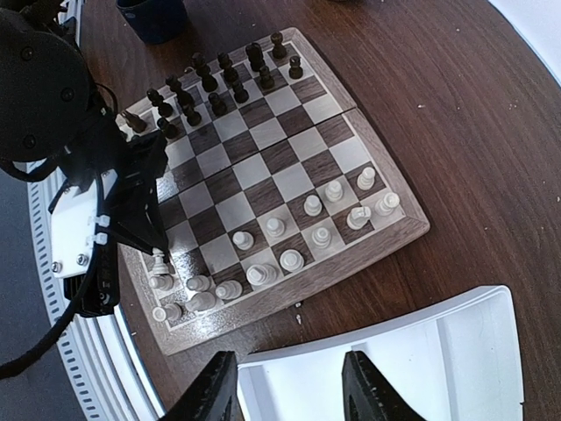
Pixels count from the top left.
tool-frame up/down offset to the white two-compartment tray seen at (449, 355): 14.9cm down
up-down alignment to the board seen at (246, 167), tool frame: 0.9cm up
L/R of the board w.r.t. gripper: left
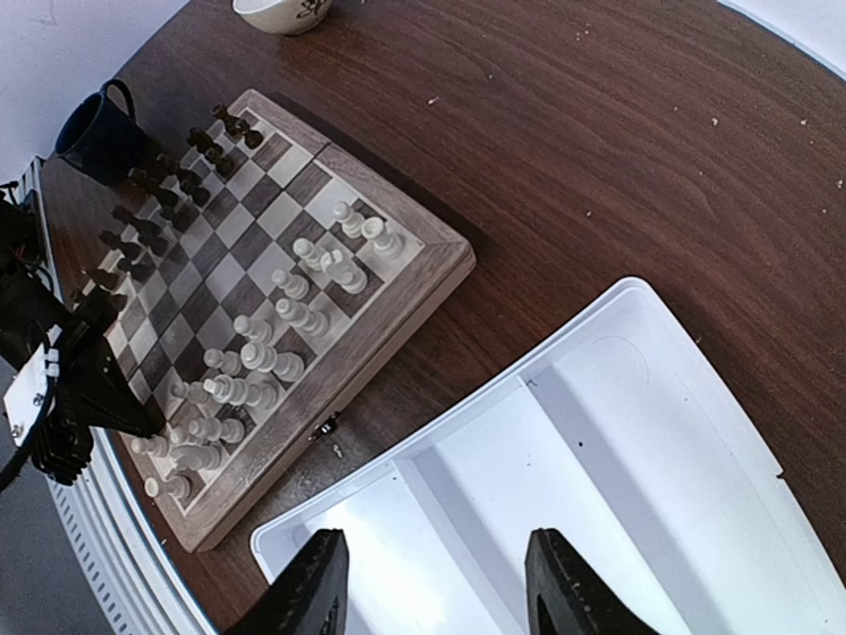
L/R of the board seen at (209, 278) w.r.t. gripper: left
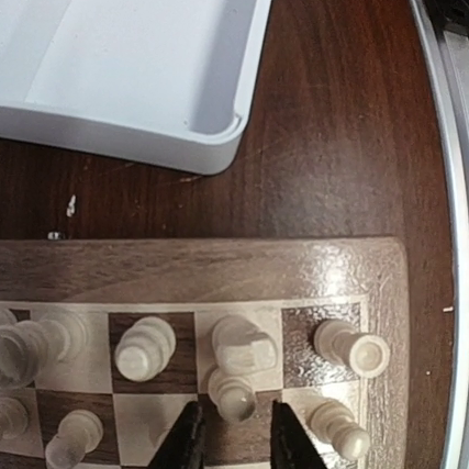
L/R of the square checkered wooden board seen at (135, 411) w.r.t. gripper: left
